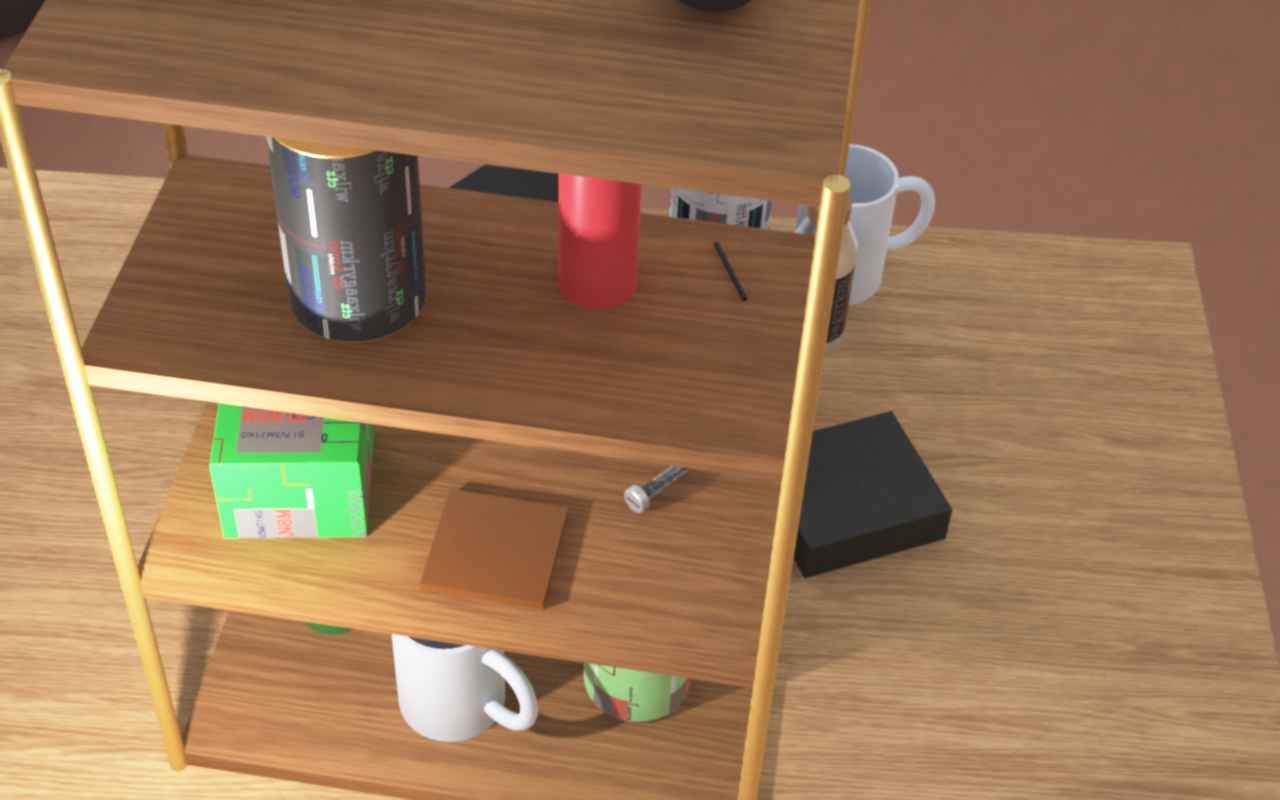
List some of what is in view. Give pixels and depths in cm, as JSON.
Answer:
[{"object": "bolt", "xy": [643, 494], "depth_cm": 104.7}, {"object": "can", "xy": [349, 238], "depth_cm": 85.2}]

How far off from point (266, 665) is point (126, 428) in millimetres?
241

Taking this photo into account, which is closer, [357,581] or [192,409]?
[357,581]

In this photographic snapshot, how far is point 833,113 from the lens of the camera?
77.1 centimetres

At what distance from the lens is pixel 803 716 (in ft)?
3.881

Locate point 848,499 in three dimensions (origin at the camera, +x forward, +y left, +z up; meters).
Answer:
(1.261, -0.138, -0.066)

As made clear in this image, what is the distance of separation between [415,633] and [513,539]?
2.91 inches

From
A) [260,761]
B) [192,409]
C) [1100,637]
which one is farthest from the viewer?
[192,409]

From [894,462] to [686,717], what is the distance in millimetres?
241

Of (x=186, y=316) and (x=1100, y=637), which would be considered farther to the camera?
(x=1100, y=637)

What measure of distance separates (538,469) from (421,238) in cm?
22.1

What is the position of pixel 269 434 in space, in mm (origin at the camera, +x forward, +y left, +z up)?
(1004, 195, -18)

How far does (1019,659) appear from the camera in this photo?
1218 mm

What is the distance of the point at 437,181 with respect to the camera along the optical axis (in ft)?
8.189

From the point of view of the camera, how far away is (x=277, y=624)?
1200 mm

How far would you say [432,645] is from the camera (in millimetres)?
1174

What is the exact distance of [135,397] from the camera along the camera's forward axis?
4.412 feet

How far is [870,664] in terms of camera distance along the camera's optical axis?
121.1 centimetres
